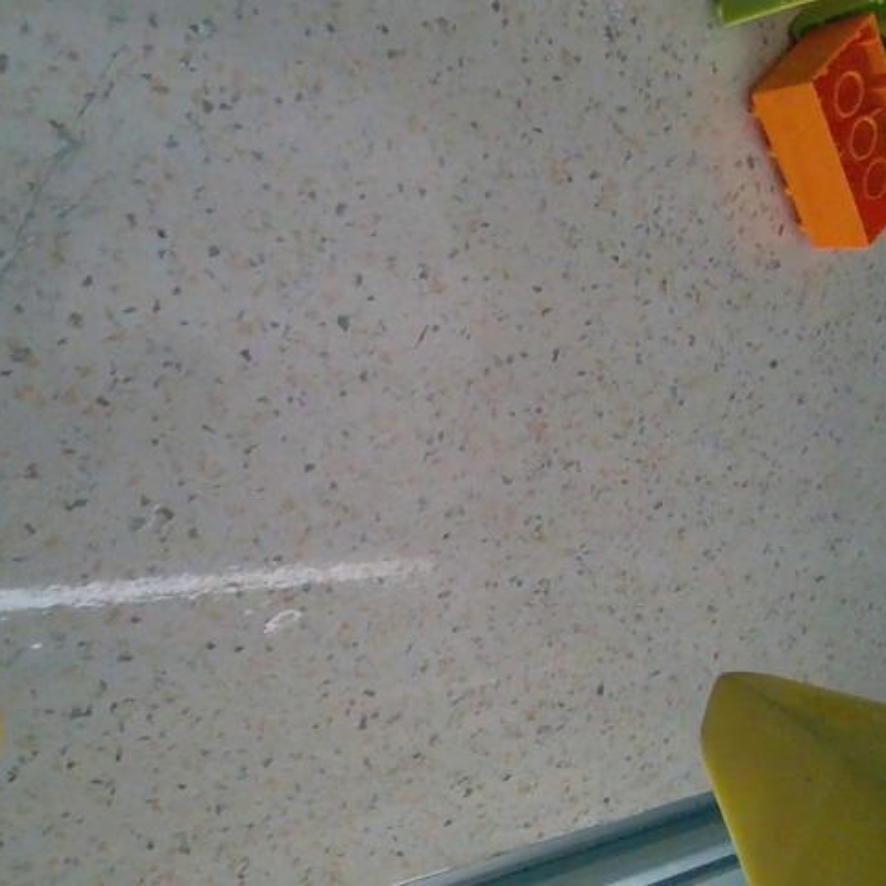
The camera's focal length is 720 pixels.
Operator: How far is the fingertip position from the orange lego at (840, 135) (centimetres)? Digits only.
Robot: 24.1
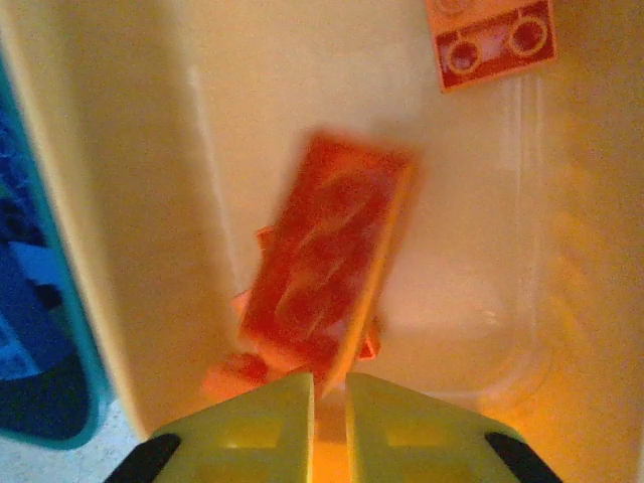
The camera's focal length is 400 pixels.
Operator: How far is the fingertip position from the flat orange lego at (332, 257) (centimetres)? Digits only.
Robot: 4.6
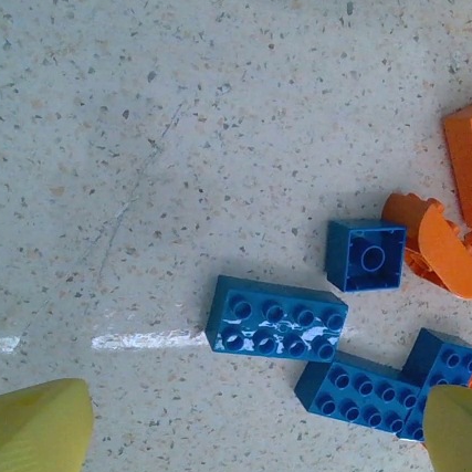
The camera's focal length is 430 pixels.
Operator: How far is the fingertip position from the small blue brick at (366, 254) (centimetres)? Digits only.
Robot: 13.5
